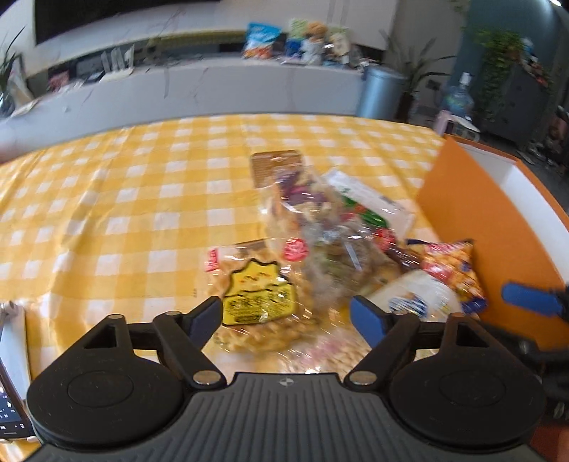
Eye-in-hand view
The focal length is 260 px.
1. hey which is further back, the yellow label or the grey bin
grey bin
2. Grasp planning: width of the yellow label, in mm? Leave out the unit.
52
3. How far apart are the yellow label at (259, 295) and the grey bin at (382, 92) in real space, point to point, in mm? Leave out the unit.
1563
